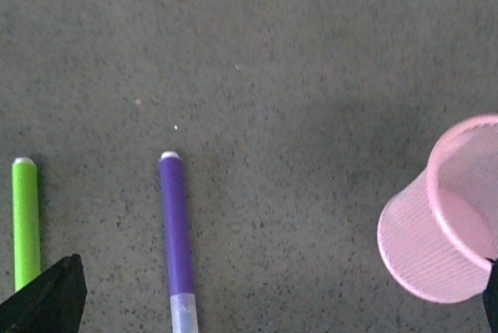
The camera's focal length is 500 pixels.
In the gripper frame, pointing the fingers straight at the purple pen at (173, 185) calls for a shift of 5.0 centimeters to the left and 10.4 centimeters down.
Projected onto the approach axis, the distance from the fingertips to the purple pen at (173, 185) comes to 20.8 centimeters.
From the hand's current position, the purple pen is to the left.
